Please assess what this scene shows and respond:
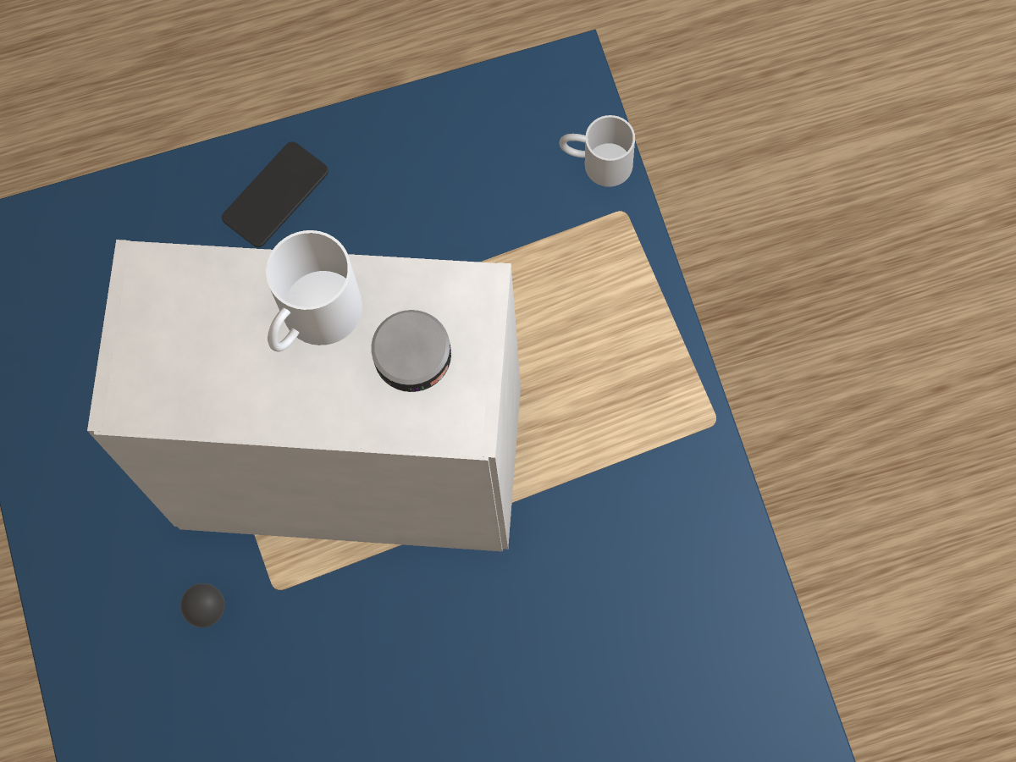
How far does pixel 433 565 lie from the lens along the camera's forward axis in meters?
2.381

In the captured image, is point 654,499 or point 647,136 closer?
point 654,499

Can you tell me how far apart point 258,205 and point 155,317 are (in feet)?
1.843

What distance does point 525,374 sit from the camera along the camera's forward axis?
8.050 ft

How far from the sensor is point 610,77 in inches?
101.87

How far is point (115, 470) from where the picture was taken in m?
2.433

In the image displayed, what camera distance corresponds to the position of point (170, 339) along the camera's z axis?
1.995m

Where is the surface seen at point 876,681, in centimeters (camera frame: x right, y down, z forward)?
(60.1, 49.1, 295.2)

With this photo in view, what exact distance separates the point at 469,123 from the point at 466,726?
2.779 feet

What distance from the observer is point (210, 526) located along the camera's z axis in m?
2.369

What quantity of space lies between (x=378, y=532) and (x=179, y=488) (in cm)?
28.1

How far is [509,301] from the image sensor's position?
6.635ft

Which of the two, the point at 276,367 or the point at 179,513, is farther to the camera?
the point at 179,513

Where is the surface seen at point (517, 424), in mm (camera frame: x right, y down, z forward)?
(13, 58, 2428)

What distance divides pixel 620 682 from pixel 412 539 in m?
0.325

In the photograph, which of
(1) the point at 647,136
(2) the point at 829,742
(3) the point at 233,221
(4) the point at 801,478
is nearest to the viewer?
(2) the point at 829,742

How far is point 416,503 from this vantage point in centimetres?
215.7
